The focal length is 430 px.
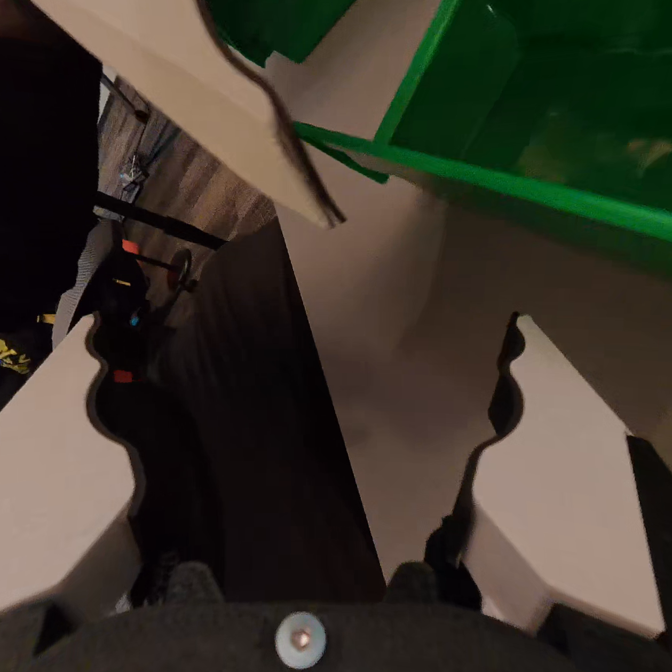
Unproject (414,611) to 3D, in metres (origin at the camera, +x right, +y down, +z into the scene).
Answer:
(0.009, 0.033, 0.052)

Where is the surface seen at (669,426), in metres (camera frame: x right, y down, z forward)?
(0.113, 0.031, 0.156)

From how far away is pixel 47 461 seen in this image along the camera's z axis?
0.072 m

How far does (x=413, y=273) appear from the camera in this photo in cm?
25.1

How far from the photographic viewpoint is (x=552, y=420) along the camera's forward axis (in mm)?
89

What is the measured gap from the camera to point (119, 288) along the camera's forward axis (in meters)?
1.532

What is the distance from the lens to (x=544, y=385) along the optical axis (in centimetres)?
9.9

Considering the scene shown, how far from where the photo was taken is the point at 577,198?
0.302ft

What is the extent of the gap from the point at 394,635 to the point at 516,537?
26 mm

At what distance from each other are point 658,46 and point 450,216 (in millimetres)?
100

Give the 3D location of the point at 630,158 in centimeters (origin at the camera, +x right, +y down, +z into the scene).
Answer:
(11.7, -7.1, 18.3)

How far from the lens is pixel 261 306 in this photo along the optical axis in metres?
0.380

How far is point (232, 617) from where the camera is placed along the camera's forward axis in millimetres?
50

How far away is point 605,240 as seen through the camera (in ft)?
0.422

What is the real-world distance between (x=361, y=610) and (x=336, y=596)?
22.6 centimetres
